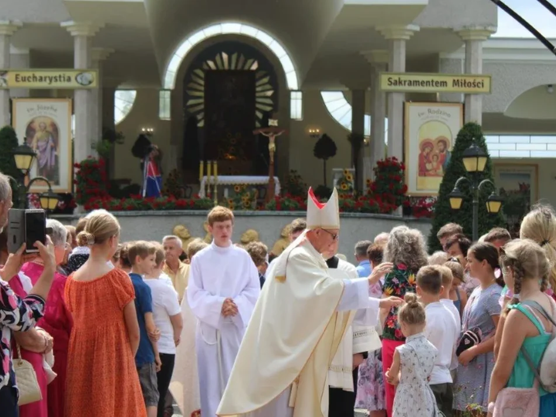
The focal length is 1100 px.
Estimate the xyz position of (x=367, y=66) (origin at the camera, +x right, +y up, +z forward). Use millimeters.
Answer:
(2602, 4112, 31917)

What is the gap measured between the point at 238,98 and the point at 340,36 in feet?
29.8

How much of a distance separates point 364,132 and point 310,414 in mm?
26120

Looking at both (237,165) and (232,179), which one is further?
(237,165)

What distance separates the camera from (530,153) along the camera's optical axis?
38728mm

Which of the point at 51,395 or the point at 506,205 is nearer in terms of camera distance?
the point at 51,395

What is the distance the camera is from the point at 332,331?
794 centimetres

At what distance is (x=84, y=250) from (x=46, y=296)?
2798 millimetres

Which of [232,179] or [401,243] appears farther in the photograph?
[232,179]

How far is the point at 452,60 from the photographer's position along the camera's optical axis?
29.2m

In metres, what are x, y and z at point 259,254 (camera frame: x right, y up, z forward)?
(-0.20, -0.48, 11.57)

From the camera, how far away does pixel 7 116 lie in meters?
25.2

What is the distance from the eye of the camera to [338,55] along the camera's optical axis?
29486mm

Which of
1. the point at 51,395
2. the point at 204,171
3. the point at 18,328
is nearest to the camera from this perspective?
the point at 18,328

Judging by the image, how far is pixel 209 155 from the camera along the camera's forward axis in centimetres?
3455

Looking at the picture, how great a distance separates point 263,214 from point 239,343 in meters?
12.8

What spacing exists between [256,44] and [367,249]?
84.2 ft

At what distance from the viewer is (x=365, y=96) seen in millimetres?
35142

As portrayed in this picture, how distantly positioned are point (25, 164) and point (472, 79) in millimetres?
10900

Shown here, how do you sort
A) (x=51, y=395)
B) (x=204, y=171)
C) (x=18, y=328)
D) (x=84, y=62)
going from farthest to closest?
(x=204, y=171) → (x=84, y=62) → (x=51, y=395) → (x=18, y=328)

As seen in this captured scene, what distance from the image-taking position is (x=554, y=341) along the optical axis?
20.2 ft

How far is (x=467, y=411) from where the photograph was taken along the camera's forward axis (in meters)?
8.19

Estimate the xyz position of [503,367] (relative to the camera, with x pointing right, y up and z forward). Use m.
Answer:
(1.27, -0.89, 6.19)
